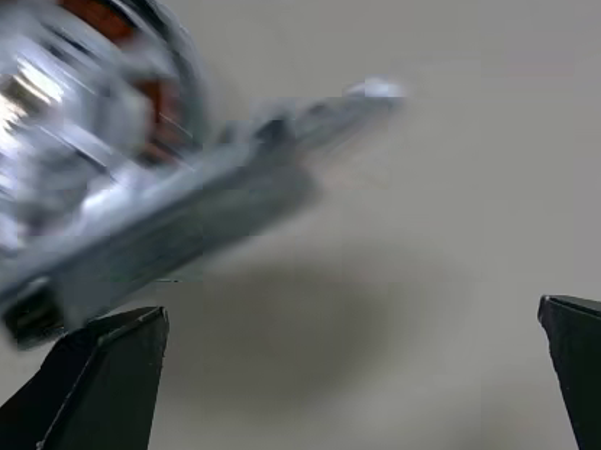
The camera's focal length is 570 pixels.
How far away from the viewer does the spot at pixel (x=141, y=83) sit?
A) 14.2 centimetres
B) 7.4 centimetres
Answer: A) 14.2 centimetres
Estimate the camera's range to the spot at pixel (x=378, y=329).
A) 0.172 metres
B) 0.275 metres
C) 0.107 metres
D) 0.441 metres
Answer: A) 0.172 metres
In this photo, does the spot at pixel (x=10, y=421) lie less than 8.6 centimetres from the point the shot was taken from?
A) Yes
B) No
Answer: A) Yes
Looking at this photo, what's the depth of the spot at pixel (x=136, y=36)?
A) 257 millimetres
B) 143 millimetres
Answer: B) 143 millimetres
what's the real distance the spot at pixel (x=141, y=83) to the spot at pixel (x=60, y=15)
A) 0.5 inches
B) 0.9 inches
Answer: B) 0.9 inches
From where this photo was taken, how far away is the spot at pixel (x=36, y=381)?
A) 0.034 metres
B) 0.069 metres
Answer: B) 0.069 metres
